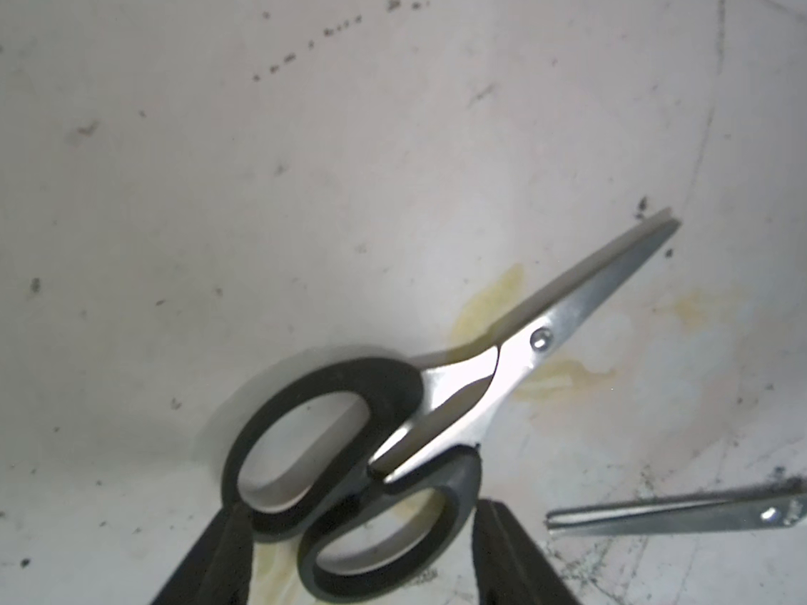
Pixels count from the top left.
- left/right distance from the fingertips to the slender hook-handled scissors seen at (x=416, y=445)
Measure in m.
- right: 0.013 meters
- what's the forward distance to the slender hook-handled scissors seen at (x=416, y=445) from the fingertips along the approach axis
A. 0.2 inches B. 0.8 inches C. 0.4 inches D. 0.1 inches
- B. 0.8 inches
